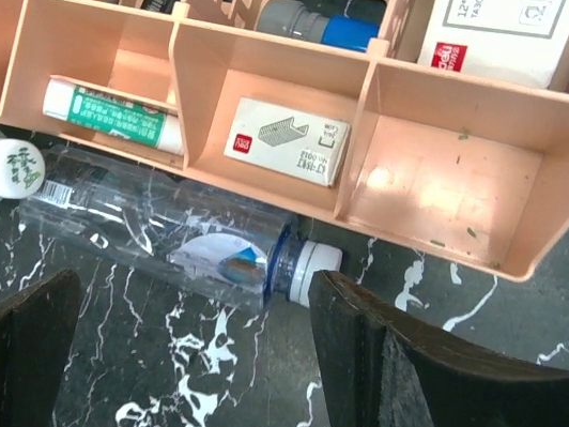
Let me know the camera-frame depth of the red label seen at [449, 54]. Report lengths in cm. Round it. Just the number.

20

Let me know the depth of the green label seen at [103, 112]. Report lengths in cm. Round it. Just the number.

24

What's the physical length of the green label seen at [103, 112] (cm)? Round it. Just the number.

5

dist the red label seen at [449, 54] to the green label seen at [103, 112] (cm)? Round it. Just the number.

16

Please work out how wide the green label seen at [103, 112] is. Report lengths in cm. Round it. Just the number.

2

